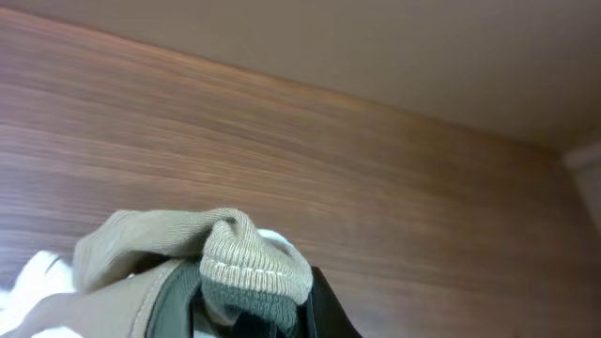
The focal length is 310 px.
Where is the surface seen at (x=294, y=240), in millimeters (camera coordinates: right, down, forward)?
(-3, 74, 309)

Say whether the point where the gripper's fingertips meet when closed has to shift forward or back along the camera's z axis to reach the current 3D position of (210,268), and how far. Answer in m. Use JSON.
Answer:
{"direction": "back", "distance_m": 0.022}

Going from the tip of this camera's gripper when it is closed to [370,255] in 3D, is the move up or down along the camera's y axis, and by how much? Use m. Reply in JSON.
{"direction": "down", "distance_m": 0.060}

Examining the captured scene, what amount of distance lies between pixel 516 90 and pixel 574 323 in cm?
31.1

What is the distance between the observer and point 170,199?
28.6 cm

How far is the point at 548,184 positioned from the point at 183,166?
1.887 ft

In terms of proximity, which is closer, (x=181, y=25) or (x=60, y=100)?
(x=60, y=100)

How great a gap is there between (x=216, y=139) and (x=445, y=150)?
334 millimetres

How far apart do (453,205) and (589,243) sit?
26.2cm

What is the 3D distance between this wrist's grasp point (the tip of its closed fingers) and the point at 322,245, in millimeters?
227

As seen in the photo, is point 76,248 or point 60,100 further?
point 60,100

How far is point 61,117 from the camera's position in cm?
28.6

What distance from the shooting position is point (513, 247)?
410 millimetres

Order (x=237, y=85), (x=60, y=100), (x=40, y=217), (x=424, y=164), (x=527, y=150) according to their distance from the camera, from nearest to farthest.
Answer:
(x=40, y=217) → (x=60, y=100) → (x=237, y=85) → (x=424, y=164) → (x=527, y=150)

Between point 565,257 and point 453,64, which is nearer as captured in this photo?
point 453,64

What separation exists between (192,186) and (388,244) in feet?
0.726

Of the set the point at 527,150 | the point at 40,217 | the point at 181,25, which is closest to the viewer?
the point at 40,217

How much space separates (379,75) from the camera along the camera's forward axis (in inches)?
15.73

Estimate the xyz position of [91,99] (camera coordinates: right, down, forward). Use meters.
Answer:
(-0.208, -0.069, 0.304)

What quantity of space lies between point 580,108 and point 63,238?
0.666 m

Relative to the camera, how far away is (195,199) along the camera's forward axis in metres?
0.294

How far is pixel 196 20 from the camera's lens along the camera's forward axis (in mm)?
330

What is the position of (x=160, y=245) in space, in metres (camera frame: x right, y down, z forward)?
(-0.042, 0.023, 0.092)

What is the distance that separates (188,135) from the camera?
32.2 centimetres

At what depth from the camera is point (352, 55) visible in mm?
371

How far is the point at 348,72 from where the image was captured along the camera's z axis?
39.7 cm

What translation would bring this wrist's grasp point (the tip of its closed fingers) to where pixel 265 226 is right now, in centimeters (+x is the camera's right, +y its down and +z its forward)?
(-3.2, 2.4, 21.0)
